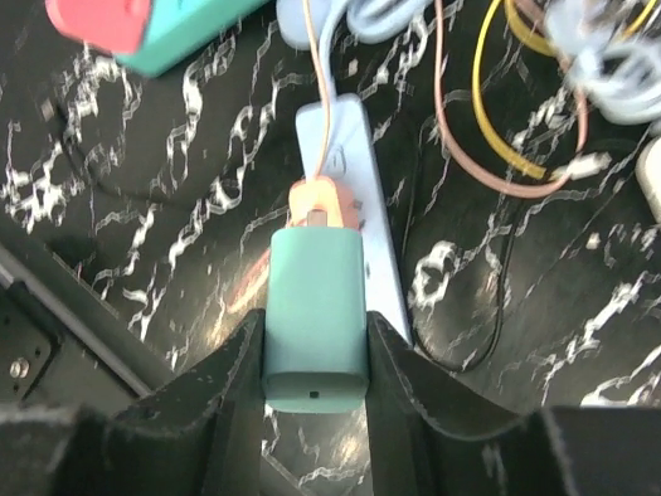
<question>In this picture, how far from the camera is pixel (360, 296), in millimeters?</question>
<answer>about 131 millimeters</answer>
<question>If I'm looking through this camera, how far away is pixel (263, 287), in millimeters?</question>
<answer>about 355 millimeters</answer>
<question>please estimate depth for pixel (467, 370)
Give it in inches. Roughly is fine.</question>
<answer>about 13 inches</answer>
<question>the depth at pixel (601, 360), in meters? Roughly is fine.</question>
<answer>about 0.30 meters</answer>
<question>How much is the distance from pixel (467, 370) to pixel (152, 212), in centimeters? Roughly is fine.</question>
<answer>about 26 centimeters</answer>
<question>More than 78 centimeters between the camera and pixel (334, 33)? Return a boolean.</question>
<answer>false</answer>
